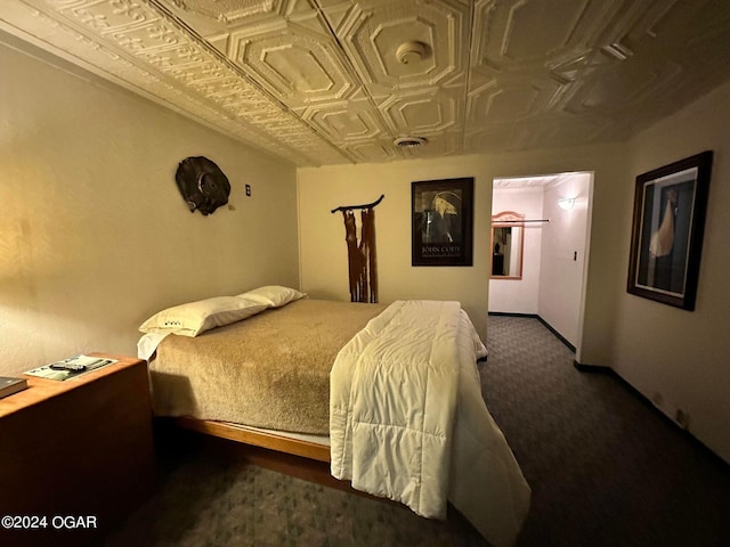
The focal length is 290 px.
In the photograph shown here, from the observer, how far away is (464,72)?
1639 mm

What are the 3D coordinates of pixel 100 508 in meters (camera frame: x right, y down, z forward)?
(-1.21, 1.08, 1.34)

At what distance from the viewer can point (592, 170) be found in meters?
2.90

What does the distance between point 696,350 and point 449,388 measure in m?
1.96

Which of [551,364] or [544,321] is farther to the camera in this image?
[544,321]

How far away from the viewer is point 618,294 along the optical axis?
289 centimetres

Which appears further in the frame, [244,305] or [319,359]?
[244,305]

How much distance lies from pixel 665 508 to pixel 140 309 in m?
3.21

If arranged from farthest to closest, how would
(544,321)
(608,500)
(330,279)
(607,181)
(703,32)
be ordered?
(544,321) → (330,279) → (607,181) → (608,500) → (703,32)

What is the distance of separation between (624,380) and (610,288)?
868 mm

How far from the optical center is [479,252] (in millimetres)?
3309

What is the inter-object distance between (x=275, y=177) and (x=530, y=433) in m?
3.39

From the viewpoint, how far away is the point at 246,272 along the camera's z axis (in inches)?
116

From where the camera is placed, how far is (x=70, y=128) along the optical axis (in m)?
1.61

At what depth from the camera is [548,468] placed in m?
1.76

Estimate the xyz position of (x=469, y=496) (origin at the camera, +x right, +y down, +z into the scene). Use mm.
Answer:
(436, 932, 1229)

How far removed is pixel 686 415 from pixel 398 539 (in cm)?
215

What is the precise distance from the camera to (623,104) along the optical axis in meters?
2.01

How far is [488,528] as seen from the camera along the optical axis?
47.1 inches

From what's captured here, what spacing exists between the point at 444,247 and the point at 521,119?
1489mm

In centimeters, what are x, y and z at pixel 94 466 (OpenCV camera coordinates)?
(-121, 86, 131)

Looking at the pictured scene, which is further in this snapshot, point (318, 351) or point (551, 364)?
point (551, 364)

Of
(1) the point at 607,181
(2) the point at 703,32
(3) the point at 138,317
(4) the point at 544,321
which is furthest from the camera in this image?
(4) the point at 544,321
